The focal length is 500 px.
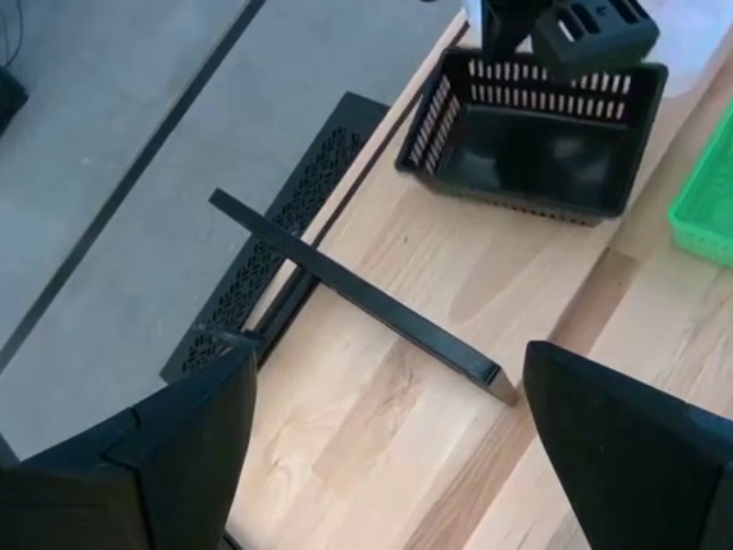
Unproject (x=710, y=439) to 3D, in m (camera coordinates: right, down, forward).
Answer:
(0.044, 0.021, 0.065)

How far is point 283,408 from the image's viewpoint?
1.450 feet

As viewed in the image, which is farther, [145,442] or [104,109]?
[104,109]

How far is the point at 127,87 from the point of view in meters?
1.991

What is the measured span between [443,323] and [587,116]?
0.198 meters

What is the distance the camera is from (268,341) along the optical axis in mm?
453

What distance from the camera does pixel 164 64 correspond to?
77.35 inches

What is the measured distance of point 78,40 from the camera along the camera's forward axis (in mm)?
2215

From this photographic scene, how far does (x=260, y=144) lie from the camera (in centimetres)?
166.9

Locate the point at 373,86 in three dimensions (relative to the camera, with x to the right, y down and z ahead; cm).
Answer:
(2.0, -60.4, 159.2)

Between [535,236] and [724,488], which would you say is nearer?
[724,488]

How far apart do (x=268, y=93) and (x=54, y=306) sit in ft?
3.600

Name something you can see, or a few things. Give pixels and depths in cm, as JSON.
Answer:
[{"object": "black basket", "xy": [536, 145], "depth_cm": 40.6}]

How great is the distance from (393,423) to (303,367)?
9.7 cm

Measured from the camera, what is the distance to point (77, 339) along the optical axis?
1.663 meters

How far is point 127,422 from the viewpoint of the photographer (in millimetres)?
68

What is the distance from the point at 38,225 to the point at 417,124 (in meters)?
2.042

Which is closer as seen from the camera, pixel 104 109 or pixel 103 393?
pixel 103 393
